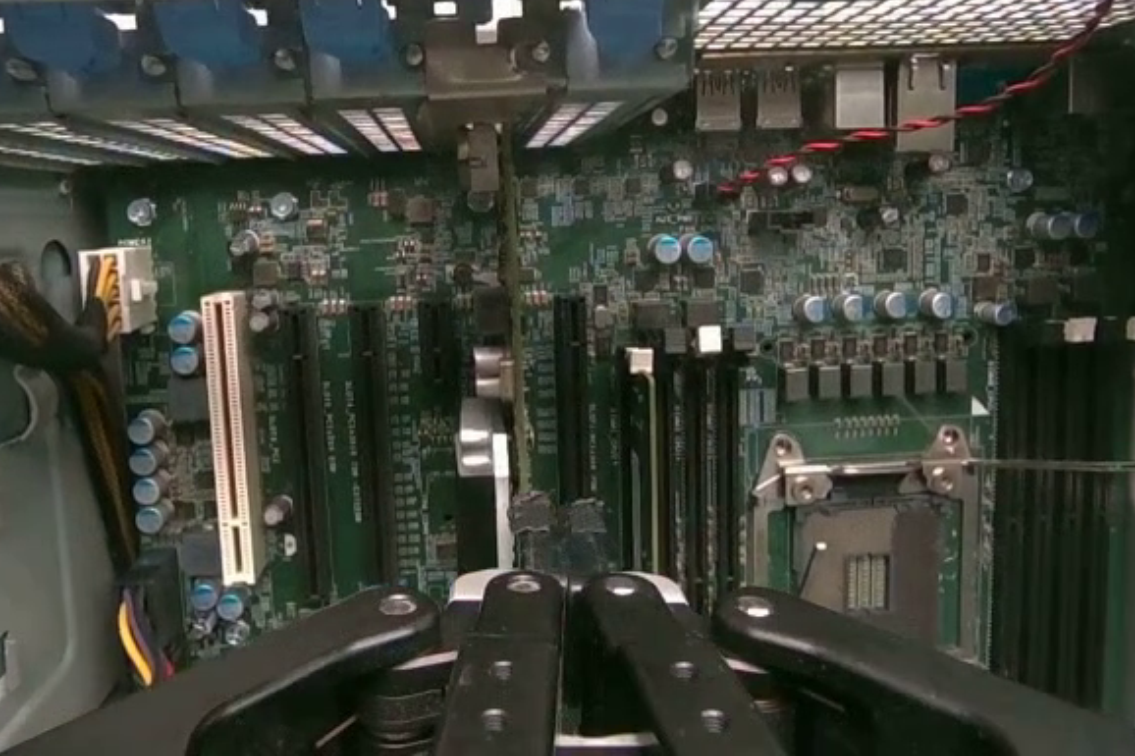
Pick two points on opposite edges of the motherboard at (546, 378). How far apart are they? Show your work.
Actual size: about 27.5 cm
Endpoints: (123, 377), (995, 381)
Apparent size = sqrt((995 - 123)^2 + (381 - 377)^2) = 872 px
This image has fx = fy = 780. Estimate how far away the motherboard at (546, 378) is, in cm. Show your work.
Depth = focal length * actual size / apparent size = 780 * 27.5 / 872 = 24.6 cm
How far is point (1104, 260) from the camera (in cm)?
24.7
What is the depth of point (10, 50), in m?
0.118
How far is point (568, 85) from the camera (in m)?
0.126
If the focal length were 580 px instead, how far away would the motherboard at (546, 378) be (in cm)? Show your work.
Depth = focal length * actual size / apparent size = 580 * 27.5 / 872 = 18.3 cm
